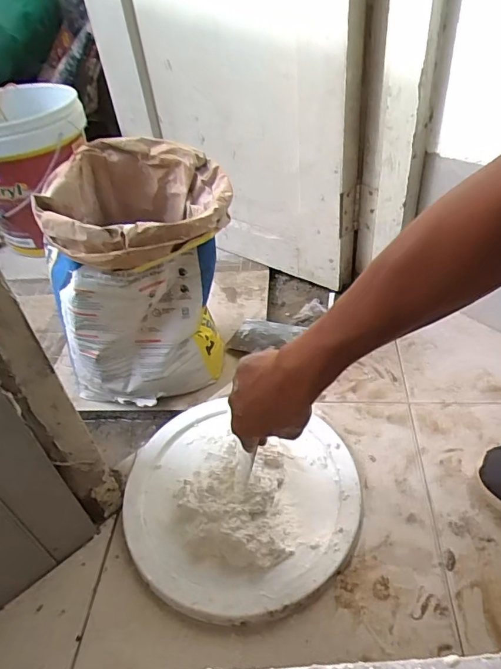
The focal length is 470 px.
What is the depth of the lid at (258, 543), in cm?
59.4
